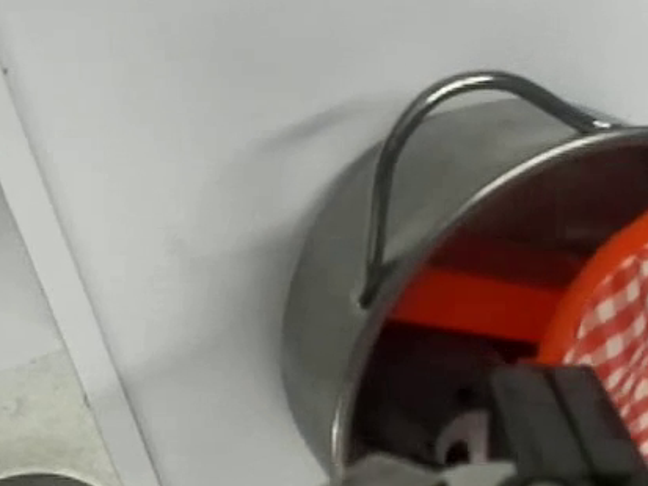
From the viewpoint of this photo, the point at (283, 381) is 279mm away.
The point at (18, 351) has a depth from the camera of 671mm.
The estimated depth of the point at (71, 215) from the camera is 252mm.
The distance from the point at (283, 79) to the point at (14, 471) is 1030mm.
